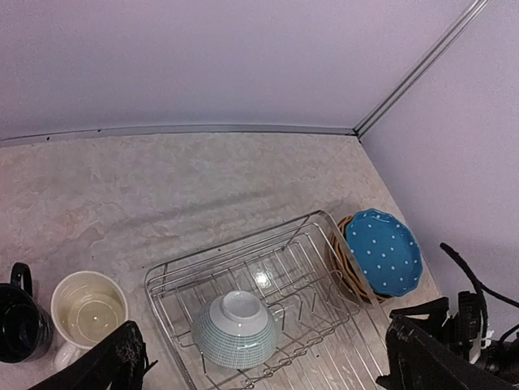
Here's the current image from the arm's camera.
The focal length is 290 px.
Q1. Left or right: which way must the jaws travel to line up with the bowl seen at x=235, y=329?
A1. Left

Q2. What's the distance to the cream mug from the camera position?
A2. 0.321 meters

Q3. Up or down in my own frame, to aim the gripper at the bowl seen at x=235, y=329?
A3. Down

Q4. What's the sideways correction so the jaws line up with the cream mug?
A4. 0.231 meters left

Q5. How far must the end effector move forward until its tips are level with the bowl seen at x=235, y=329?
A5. 0.138 meters

